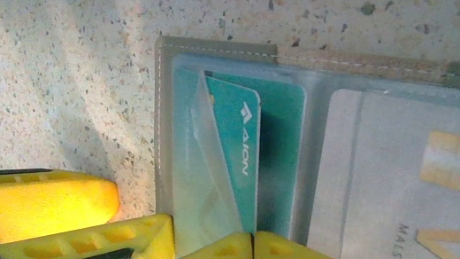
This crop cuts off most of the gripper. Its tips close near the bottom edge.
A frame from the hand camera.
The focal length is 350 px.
The axial distance from the jaws to the teal card at [236, 109] is 3.1 centimetres.
Aiming the tool tip at the teal card at [236, 109] without moving forward requires 0.5 centimetres to the left and 2.8 centimetres up.
